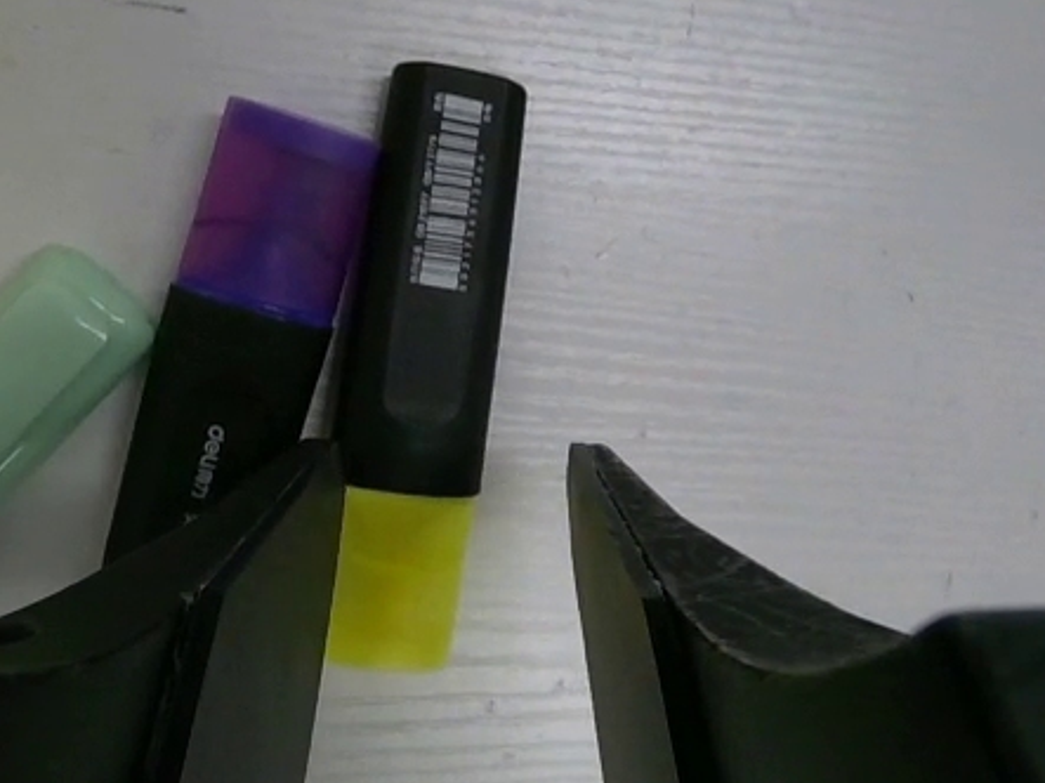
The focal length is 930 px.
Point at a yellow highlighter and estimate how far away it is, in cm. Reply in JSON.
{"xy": [425, 312], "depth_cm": 15.6}
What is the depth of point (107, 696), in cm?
6.0
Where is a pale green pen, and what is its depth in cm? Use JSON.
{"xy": [53, 340], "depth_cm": 14.4}
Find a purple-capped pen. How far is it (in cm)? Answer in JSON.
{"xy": [248, 317], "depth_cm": 14.8}
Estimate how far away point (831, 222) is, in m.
0.185
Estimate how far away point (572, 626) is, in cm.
18.3
